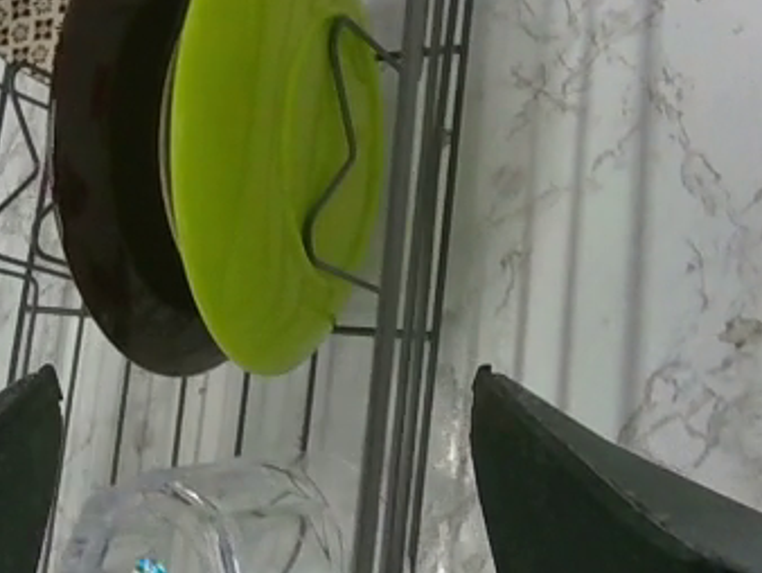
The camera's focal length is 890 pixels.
The lime plate @ [260, 145] sits 10.7 centimetres from the gripper's fingertips.
